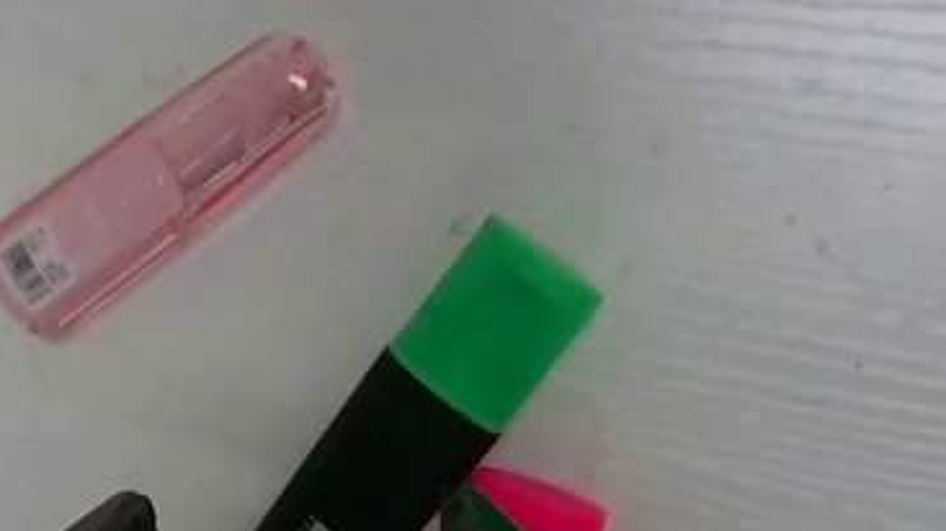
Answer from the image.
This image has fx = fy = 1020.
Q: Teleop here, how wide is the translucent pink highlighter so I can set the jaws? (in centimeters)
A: 2.7
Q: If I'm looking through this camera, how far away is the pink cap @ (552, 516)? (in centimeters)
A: 18.5
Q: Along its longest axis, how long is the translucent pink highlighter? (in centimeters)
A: 8.5
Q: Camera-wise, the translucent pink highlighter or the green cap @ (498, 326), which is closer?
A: green cap
